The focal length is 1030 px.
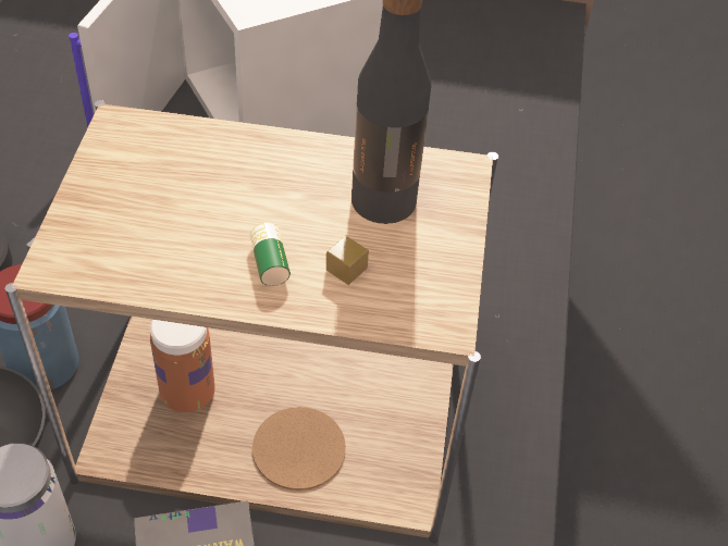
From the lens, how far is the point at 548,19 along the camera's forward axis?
1.69 m

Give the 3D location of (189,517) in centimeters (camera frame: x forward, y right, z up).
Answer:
(100.8, -17.0, -23.9)

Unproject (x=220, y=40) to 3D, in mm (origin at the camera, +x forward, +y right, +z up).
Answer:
(1512, -211, 342)

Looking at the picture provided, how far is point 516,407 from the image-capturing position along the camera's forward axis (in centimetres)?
119.8

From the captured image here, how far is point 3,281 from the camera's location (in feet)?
3.60

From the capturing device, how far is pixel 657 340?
205.4 cm

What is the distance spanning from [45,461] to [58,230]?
22.3 cm

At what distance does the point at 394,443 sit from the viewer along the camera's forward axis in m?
1.14

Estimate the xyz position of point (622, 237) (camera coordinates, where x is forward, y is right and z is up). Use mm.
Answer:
(2230, 556, 76)

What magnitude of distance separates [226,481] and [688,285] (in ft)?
4.41

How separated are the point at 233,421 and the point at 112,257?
1.071 ft

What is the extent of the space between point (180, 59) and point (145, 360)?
1.693ft

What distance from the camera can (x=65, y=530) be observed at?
1.02 m

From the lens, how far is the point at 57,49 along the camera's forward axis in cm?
157.7

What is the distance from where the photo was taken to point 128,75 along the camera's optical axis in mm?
1359

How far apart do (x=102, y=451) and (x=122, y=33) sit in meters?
0.54

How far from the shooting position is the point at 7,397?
3.767 feet
